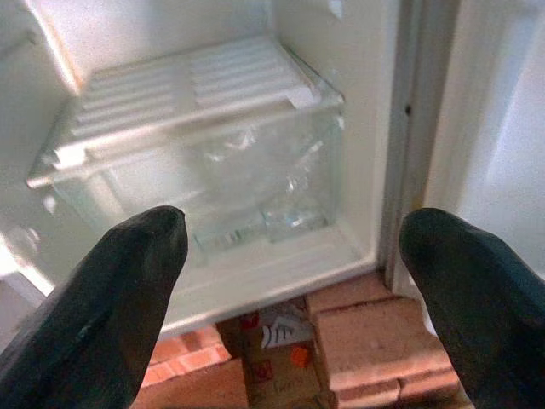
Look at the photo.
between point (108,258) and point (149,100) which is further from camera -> point (149,100)
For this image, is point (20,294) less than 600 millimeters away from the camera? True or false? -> True
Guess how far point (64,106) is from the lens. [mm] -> 472
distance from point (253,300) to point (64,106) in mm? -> 369
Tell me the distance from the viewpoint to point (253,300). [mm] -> 484
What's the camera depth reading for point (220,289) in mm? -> 499
